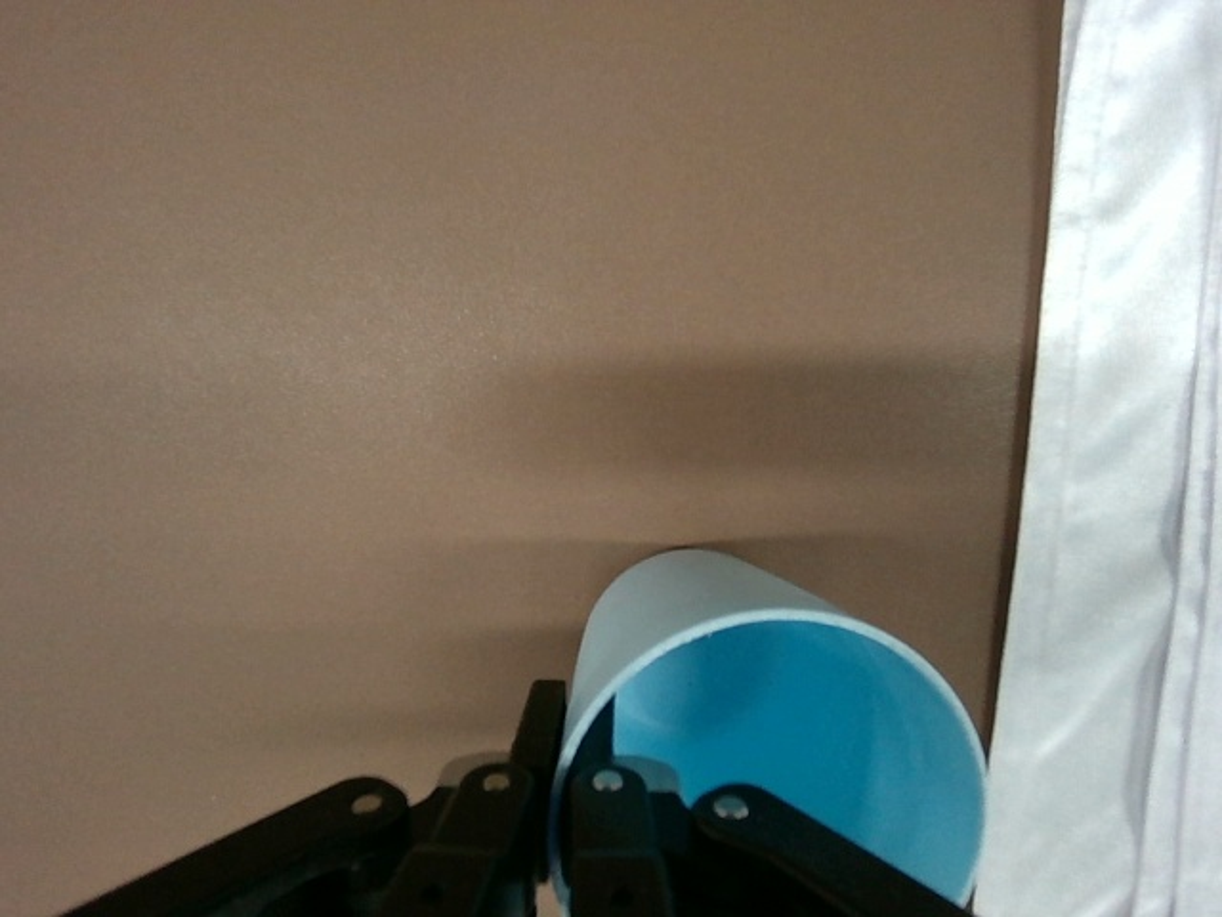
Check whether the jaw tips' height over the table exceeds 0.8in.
Yes
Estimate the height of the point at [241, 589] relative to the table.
It's 0.0in up.
